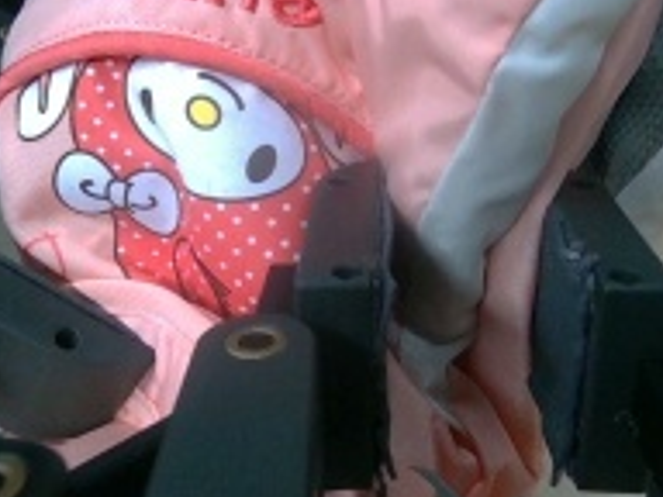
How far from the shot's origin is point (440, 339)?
96 millimetres

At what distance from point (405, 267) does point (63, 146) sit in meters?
0.05

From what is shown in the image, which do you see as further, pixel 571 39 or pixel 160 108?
pixel 160 108

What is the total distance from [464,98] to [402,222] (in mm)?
19

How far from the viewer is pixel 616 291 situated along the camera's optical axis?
6.8cm

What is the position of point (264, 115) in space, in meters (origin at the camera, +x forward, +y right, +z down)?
(0.094, -0.008, -0.017)

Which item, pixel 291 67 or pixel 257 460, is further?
pixel 291 67

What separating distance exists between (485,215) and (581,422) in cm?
2.6

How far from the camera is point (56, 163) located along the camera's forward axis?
0.10 m

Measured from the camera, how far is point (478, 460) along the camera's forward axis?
9.8 centimetres

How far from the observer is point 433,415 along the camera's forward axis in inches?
3.74

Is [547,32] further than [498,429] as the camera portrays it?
No

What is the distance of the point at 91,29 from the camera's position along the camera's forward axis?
94 mm

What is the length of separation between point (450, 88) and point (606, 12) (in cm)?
1.8

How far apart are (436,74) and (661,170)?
0.128 ft

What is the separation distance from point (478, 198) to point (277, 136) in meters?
0.03

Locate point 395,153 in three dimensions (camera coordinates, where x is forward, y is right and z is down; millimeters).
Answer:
(91, 8, -12)

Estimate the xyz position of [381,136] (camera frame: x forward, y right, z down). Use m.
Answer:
(0.091, 0.006, -0.014)

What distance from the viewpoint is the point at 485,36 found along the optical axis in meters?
0.08

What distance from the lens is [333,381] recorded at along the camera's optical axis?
0.241ft

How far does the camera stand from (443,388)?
0.10 metres
